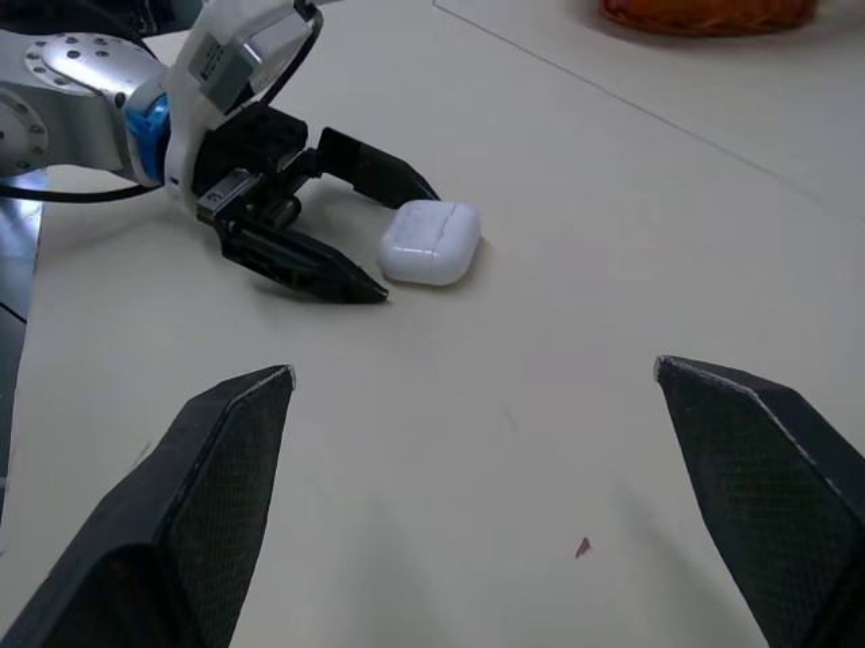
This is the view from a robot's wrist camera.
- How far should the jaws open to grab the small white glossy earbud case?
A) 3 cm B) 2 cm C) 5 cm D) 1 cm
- C)
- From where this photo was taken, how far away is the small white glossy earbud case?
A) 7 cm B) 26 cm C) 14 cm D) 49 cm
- B)
